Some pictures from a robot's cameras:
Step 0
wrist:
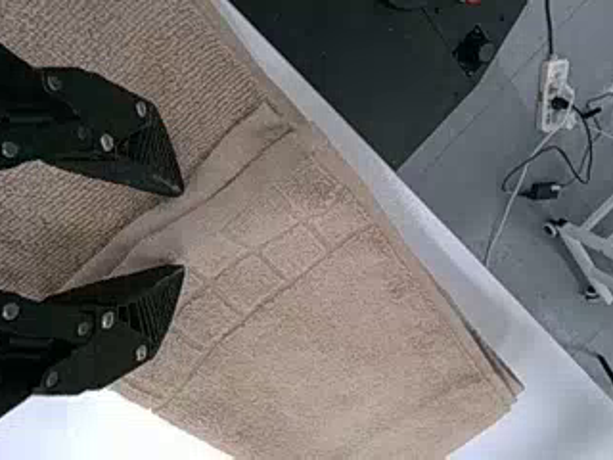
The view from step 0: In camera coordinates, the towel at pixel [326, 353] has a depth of 10.6 in.
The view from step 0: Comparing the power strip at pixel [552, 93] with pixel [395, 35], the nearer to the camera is pixel [395, 35].
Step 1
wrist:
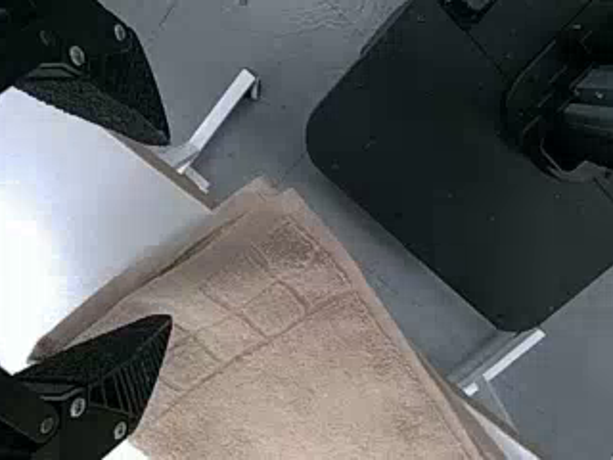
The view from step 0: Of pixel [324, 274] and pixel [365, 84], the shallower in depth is pixel [324, 274].
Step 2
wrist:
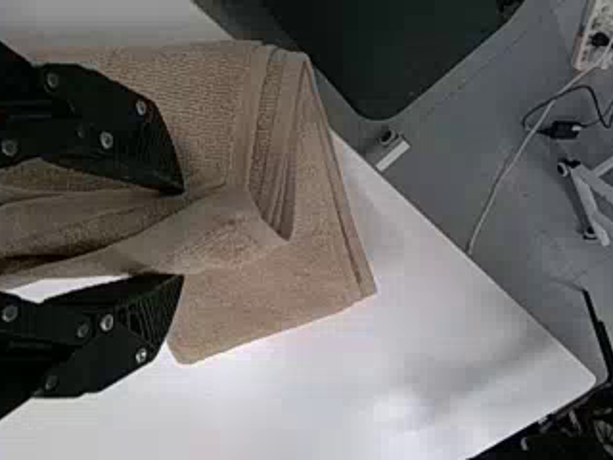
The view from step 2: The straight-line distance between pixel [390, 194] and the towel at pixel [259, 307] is 5.6 in.
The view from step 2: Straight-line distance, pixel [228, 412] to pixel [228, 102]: 15.3 in.
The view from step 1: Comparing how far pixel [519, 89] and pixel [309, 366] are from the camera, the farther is pixel [519, 89].
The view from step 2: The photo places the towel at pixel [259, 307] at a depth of 13.7 in.
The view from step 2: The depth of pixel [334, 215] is 12.2 in.
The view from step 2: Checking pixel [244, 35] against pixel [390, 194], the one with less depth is pixel [390, 194].
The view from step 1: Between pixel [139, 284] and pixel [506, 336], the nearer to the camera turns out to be pixel [139, 284].
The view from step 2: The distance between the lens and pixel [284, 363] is 17.6 in.
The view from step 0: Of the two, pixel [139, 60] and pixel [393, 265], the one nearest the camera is pixel [139, 60].
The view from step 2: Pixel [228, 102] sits 9.0 in from the camera.
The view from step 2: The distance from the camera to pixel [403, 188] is 53.6 in.
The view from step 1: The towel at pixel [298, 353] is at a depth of 10.0 in.
